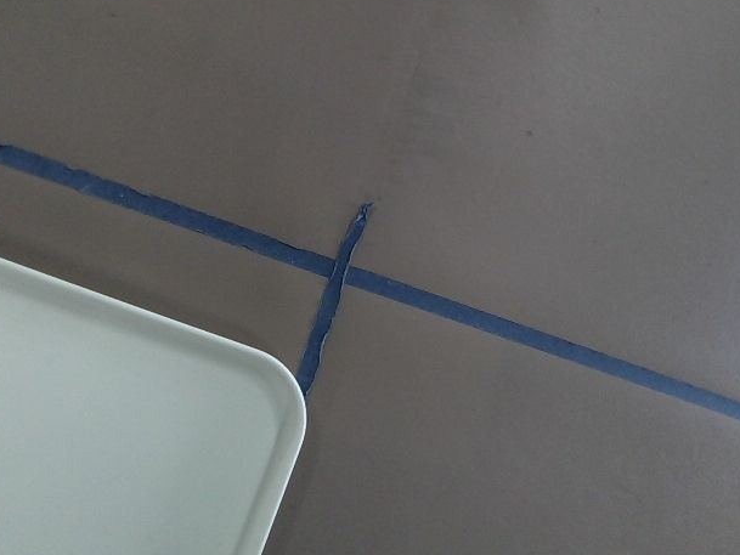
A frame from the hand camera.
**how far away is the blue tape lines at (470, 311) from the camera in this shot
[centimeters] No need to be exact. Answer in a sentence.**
The blue tape lines at (470, 311) has a depth from the camera of 30 centimeters.

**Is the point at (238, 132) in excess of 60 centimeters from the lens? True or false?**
false

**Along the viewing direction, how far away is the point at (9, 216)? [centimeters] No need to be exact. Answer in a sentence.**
From the lens, the point at (9, 216) is about 26 centimeters away.

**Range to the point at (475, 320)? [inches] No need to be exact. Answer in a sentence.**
From the lens, the point at (475, 320) is about 12 inches away.

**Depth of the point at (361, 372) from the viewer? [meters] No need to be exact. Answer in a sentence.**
The estimated depth of the point at (361, 372) from the camera is 0.29 meters.

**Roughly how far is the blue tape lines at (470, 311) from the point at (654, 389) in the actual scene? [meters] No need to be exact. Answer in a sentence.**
The distance from the blue tape lines at (470, 311) to the point at (654, 389) is 0.12 meters.

